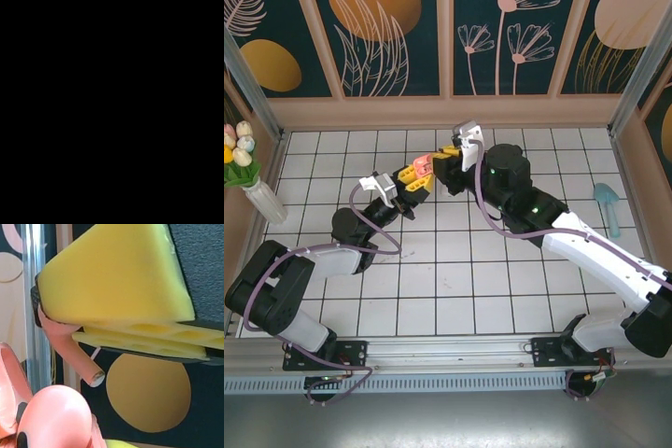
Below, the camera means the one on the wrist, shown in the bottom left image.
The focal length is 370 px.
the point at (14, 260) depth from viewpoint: 32 inches.
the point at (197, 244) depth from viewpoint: 4 inches.
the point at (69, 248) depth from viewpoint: 4 inches.
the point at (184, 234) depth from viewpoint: 4 inches.
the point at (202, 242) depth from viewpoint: 4 inches.
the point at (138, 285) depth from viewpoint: 4 inches.
